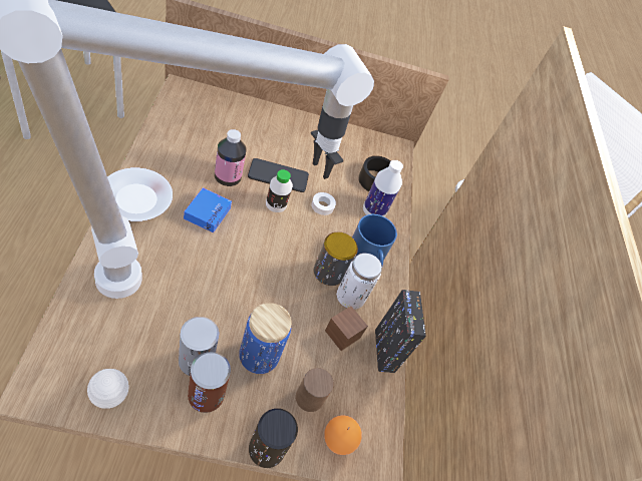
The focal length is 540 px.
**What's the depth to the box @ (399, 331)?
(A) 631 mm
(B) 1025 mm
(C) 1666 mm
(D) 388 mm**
B

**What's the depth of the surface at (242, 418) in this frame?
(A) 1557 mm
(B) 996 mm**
B

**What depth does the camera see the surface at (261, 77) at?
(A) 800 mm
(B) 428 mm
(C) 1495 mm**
A

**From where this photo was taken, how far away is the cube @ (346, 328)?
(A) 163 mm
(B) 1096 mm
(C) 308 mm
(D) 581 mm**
B

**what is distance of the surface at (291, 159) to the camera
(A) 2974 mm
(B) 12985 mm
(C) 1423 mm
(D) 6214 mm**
C

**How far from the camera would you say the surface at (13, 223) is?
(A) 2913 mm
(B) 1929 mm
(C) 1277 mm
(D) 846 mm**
B

